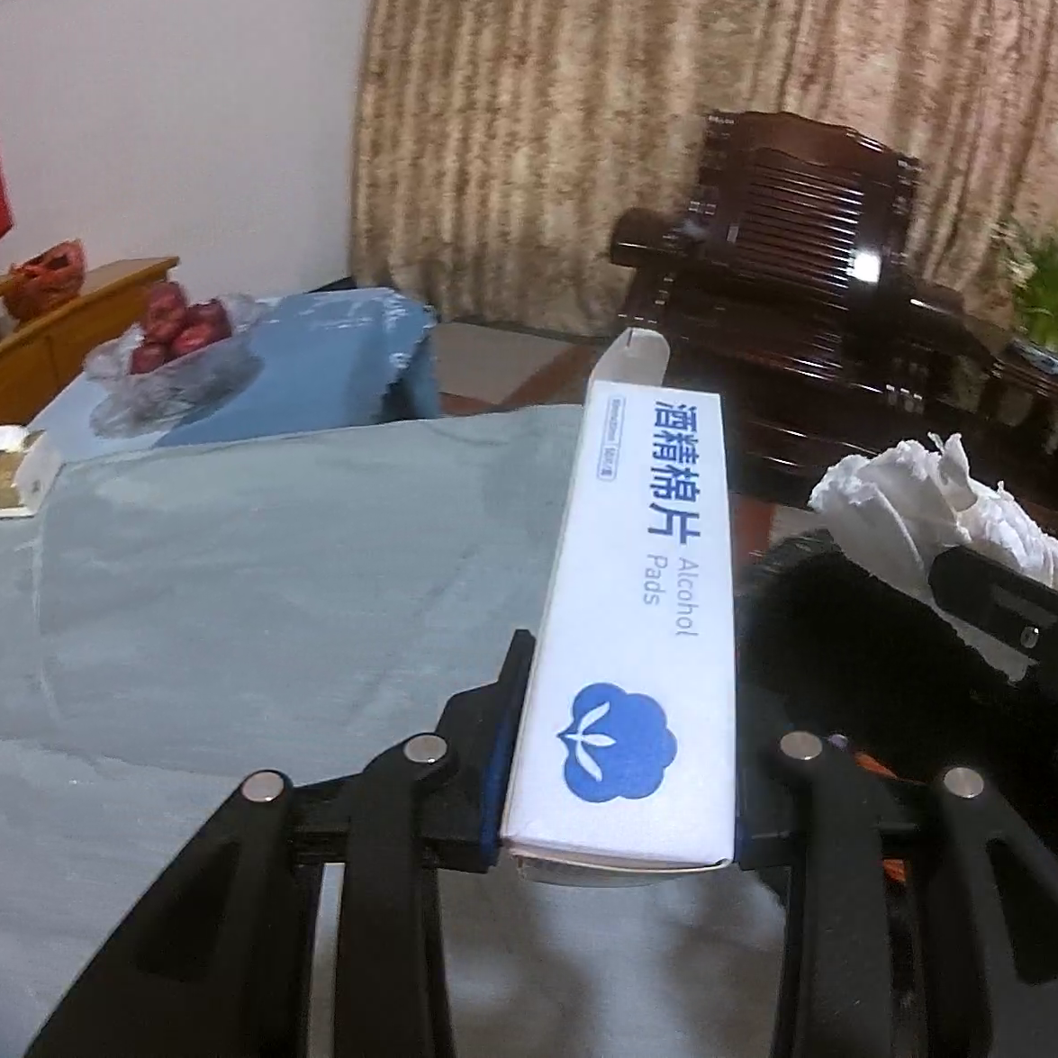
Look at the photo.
Measured across, the alcohol-pad box comes to 3.1 centimeters.
